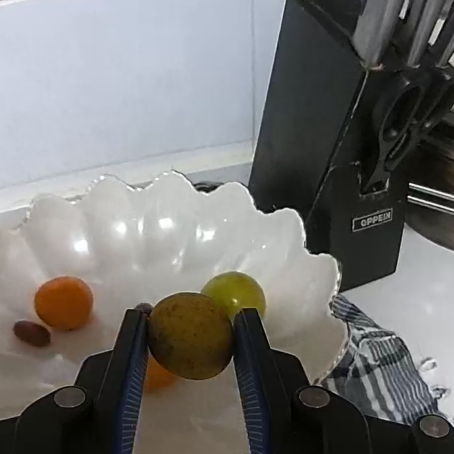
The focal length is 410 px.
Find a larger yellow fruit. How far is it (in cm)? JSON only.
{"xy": [190, 329], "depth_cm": 11.3}
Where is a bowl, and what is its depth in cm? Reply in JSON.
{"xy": [157, 240], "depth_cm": 36.7}
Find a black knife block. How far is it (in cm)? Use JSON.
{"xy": [314, 136], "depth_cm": 27.9}
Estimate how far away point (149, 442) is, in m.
0.223
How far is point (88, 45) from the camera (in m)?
0.347
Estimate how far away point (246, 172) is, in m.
0.450
